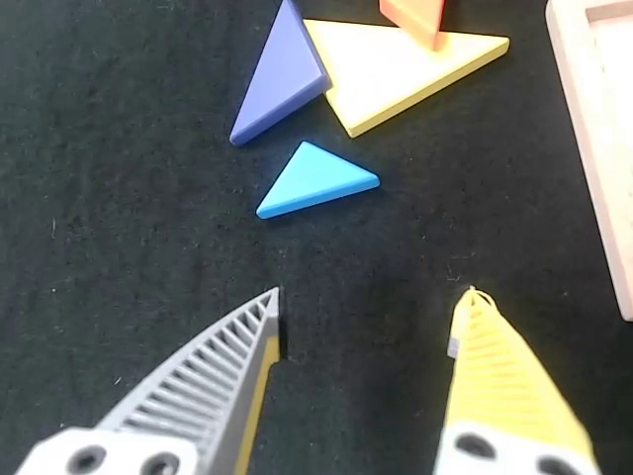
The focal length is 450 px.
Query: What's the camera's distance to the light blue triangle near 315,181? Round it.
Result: Approx. 17 centimetres
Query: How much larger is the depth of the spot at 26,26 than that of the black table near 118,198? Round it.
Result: Approx. 6 centimetres
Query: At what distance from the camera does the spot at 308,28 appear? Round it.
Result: Approx. 19 centimetres
